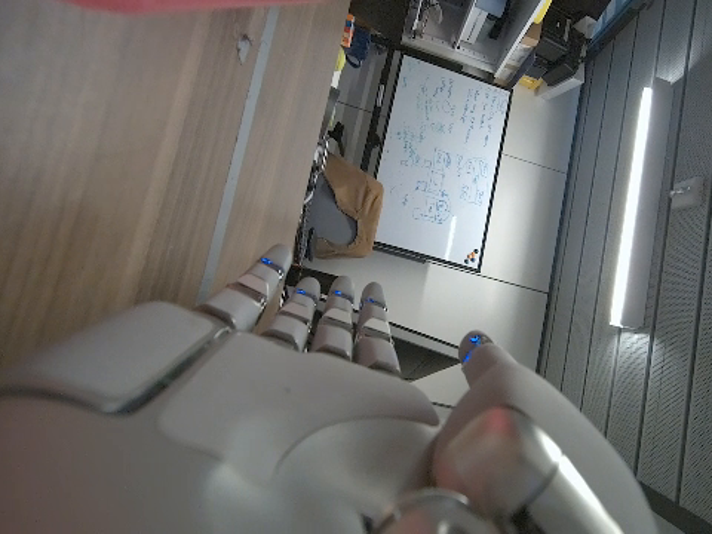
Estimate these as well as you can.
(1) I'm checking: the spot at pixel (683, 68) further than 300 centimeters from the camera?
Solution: No.
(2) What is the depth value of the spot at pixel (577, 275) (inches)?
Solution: 78.1 inches.
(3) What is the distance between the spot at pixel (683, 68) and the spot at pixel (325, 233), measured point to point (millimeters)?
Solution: 2007 millimeters.
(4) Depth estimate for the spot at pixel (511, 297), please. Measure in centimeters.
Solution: 224.8 centimeters.
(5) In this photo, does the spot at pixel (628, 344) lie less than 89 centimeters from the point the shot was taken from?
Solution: No.
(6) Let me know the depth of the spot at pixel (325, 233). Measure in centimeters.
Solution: 178.2 centimeters.
